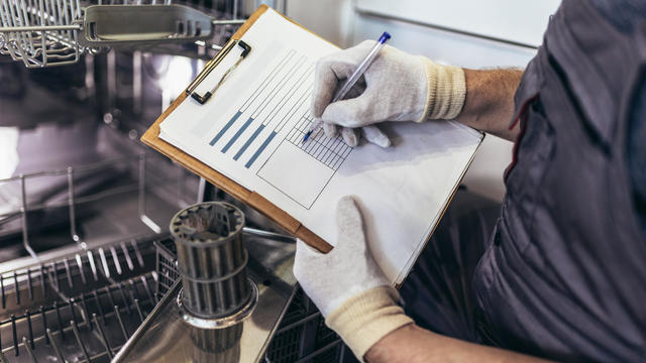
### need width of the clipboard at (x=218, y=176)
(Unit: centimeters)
Somewhere near 21.7 cm.

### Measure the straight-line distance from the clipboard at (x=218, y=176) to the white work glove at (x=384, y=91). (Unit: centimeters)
Best guess: 19.9 cm.

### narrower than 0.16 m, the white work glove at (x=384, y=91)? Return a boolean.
True

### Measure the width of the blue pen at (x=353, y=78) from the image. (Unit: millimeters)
I'd estimate 8 mm.

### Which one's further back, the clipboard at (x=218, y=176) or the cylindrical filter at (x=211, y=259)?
The clipboard is further.

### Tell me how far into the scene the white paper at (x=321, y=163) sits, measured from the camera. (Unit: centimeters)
The white paper at (x=321, y=163) sits about 57.2 cm away.

